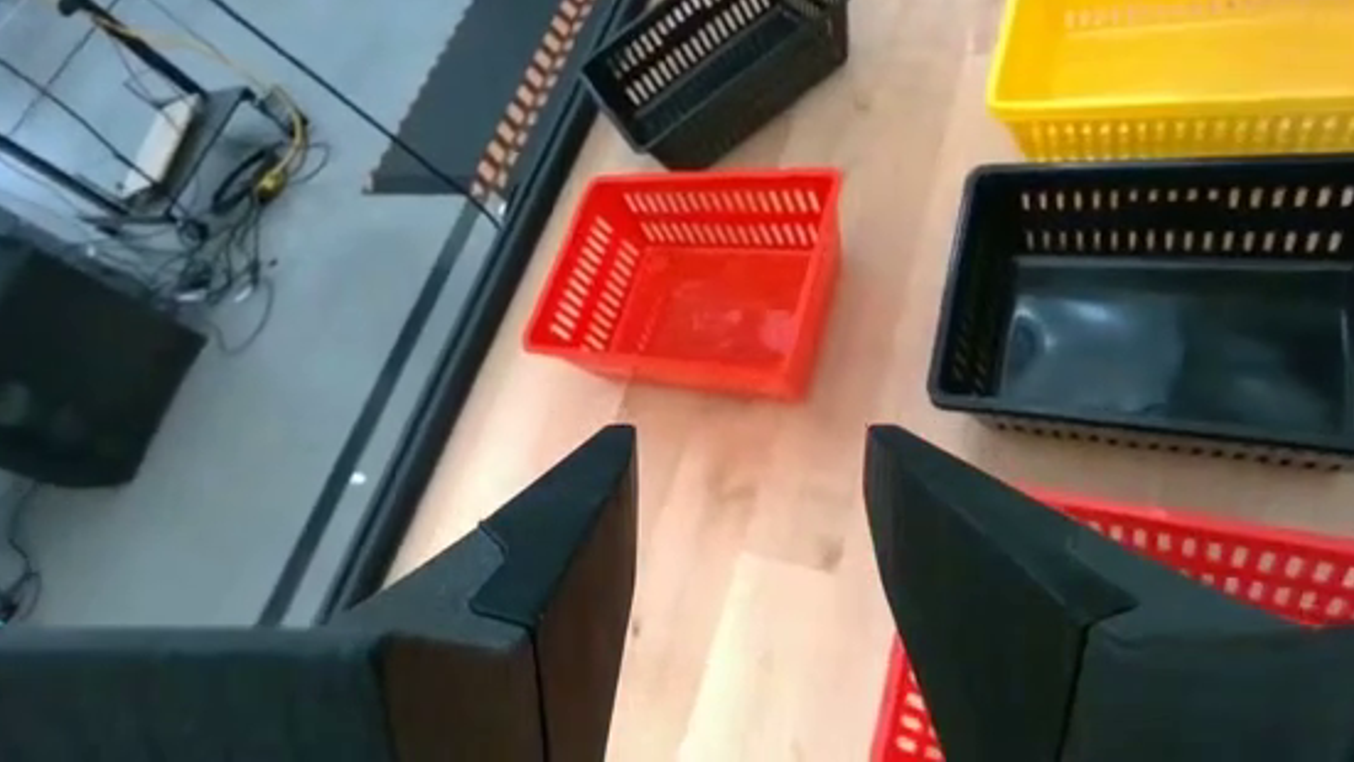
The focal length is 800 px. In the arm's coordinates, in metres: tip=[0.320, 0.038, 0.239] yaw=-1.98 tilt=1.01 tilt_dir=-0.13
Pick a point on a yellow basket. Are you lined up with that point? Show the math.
Yellow basket: pixel (1224, 28)
Where the gripper would land if lowered vertically: (971, 719)
Offset right in the picture ≈ 0.180 m
Offset up in the picture ≈ 0.286 m
Picture right, in the arm's axes = (cos(yaw), sin(yaw)) = (cos(-1.98), sin(-1.98)) = (-0.398, -0.917)
Picture up, in the arm's axes = (-sin(yaw), cos(yaw)) = (0.917, -0.398)
Move = offset right × picture right + offset up × picture up = 0.180 × (-0.398, -0.917) + 0.286 × (0.917, -0.398) = (0.191, -0.279) m
Goal = tip + move = (0.320, 0.038) + (0.191, -0.279) = (0.511, -0.241) m
Length of the move = √(0.191² + (-0.279)²) = 0.338 m
Lined up (within 0.02 m)? 0.338 ≥ 0.02, so no
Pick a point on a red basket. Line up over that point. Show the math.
Red basket: pixel (689, 283)
Where the gripper would land if lowered vertically: (971, 719)
Offset right in the picture ≈ -0.109 m
Offset up in the picture ≈ 0.235 m
Picture right, in the arm's axes = (cos(yaw), sin(yaw)) = (cos(-1.98), sin(-1.98)) = (-0.398, -0.917)
Picture up, in the arm's axes = (-sin(yaw), cos(yaw)) = (0.917, -0.398)
Move = offset right × picture right + offset up × picture up = -0.109 × (-0.398, -0.917) + 0.235 × (0.917, -0.398) = (0.259, 0.006) m
Goal = tip + move = (0.320, 0.038) + (0.259, 0.006) = (0.579, 0.044) m
Length of the move = √(0.259² + 0.006²) = 0.259 m
Lined up to begin with (within 0.02 m)? 0.259 ≥ 0.02, so no
